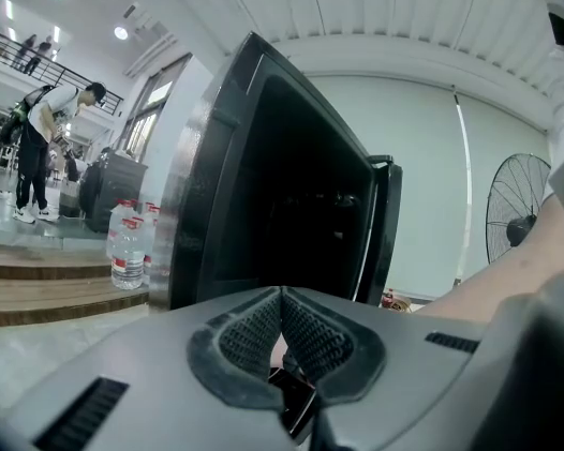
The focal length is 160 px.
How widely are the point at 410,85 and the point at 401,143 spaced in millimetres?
866

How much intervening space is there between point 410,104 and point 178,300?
89.25 inches

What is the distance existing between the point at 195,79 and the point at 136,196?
7.407ft

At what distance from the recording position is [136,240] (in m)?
1.04

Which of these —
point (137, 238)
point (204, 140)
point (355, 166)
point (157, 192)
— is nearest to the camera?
point (204, 140)

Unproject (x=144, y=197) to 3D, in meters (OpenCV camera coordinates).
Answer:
(-2.273, -0.411, 2.173)

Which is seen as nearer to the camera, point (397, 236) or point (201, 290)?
point (201, 290)

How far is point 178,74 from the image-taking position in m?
2.86

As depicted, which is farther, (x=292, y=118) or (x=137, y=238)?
(x=137, y=238)

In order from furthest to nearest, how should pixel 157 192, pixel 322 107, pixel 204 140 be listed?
pixel 157 192, pixel 322 107, pixel 204 140

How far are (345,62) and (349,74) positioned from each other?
152 mm

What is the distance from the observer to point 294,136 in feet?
0.80

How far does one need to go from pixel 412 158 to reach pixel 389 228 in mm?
1474

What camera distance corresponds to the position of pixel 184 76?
2142 millimetres

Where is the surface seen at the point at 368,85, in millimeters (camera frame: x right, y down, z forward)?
(1012, -1595, 1341)

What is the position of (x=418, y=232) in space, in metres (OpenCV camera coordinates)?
(1.215, 0.093, 1.207)

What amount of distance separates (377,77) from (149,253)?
9.986 feet

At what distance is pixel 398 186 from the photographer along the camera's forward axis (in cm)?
33.9

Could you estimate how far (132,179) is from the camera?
5.066 feet

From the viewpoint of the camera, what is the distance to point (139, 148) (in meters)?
3.00

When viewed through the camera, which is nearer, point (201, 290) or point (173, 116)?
point (201, 290)

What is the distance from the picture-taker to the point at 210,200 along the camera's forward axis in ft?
0.38

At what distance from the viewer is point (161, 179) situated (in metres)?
2.01
